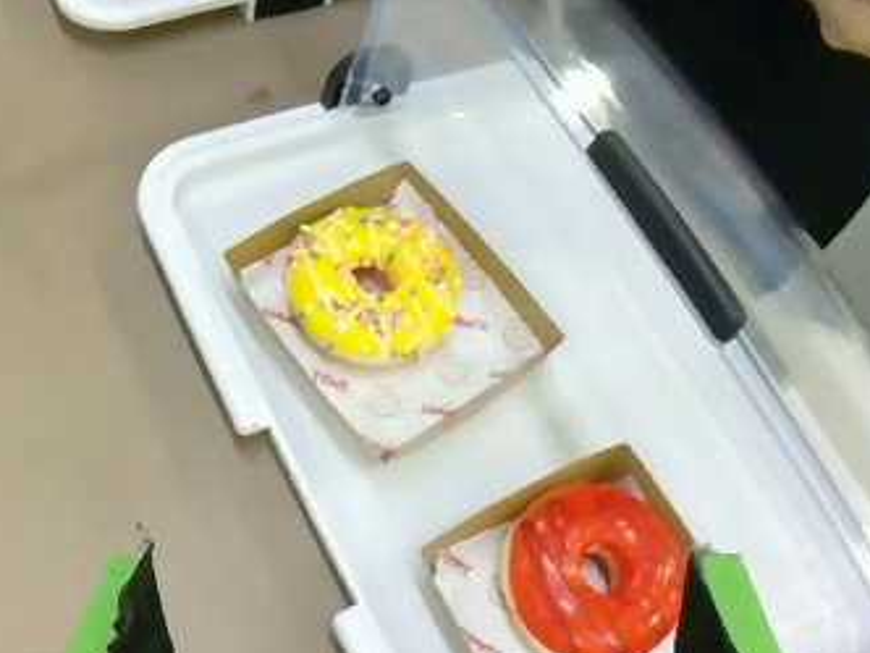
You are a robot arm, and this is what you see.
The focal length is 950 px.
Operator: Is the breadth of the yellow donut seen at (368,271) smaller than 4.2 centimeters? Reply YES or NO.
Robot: NO
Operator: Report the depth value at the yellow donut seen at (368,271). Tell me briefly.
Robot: The depth is 51.2 centimeters.
